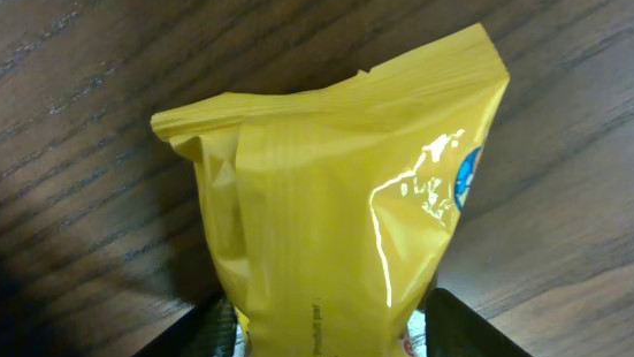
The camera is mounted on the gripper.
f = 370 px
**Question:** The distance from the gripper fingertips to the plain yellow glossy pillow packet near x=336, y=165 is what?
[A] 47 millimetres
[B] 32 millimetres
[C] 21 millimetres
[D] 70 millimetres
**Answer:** [A] 47 millimetres

